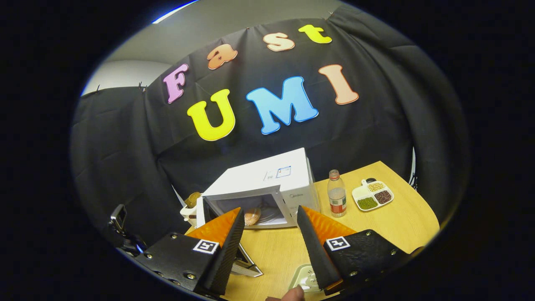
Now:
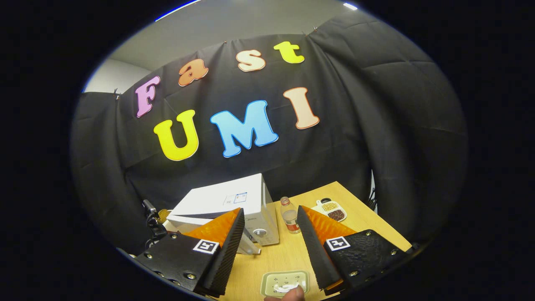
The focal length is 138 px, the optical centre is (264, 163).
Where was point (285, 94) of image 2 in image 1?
[320, 71]
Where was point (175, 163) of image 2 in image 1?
[210, 144]
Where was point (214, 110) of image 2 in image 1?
[249, 87]
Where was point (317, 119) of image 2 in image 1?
[356, 95]
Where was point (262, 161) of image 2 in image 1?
[303, 137]
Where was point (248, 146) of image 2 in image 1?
[287, 122]
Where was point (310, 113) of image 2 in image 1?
[349, 88]
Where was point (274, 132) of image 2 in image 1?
[314, 108]
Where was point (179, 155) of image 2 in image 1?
[215, 134]
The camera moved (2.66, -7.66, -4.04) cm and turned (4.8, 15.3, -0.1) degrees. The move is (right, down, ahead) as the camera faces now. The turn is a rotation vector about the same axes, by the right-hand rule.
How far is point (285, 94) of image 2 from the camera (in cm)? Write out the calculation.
In image 1: (320, 71)
Lens distortion: too large to triangulate
Depth by eye ~ 68.1 cm
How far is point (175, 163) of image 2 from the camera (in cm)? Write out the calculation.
In image 1: (210, 144)
Lens distortion: too large to triangulate
Depth by eye ~ 75.1 cm
